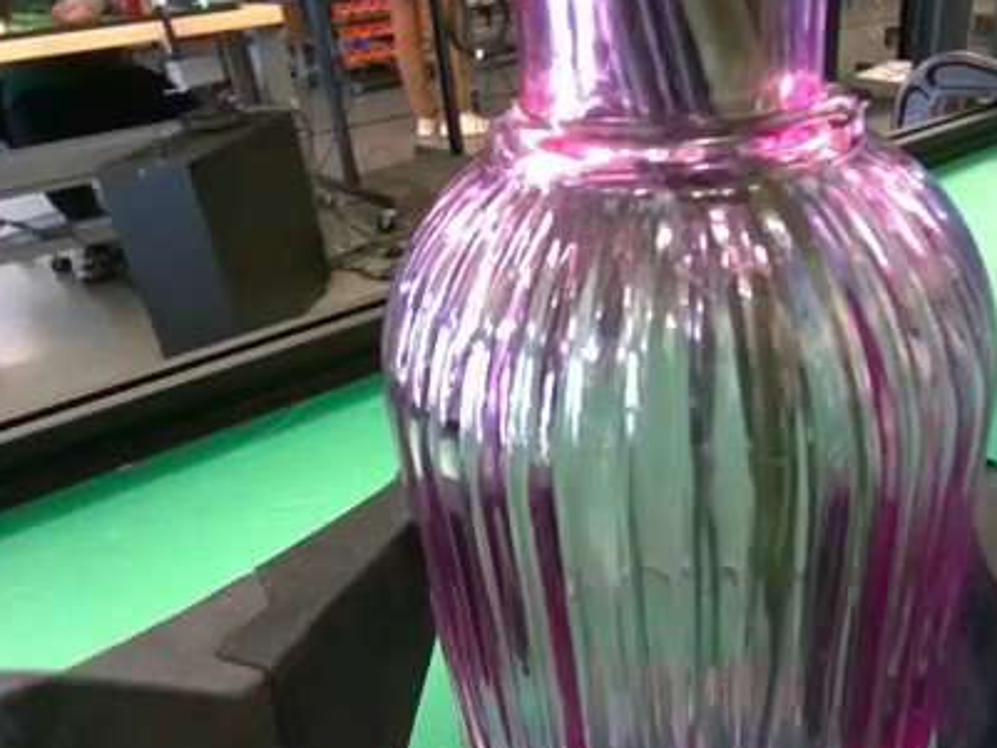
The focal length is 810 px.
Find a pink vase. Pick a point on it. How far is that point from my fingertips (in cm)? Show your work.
Where the fingertips would meet: at (651, 506), depth: about 11.0 cm
Pink vase: at (687, 356), depth: about 6.7 cm
Forward = object depth - fingertip depth = 6.7 - 11.0 = -4.3 cm
Right of the fingertips: about -0.1 cm
Down from the fingertips: about -2.0 cm
Total distance = sqrt(forward^2 + right^2 + down^2) = sqrt((-4.3)^2 + (-0.1)^2 + (-2.0)^2) = 4.7 cm
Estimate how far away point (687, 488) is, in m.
0.07
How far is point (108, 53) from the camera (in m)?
2.44
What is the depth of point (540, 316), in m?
0.07
